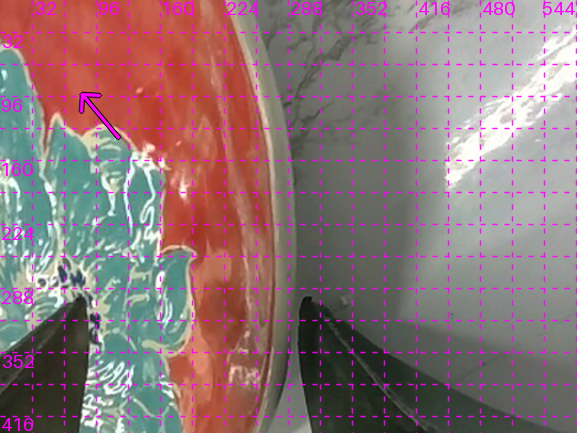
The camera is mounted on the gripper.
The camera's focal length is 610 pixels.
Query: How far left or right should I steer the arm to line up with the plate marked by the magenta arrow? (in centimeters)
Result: Left: 3.7 centimeters.
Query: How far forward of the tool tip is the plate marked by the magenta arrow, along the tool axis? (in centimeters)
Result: 8.2 centimeters.
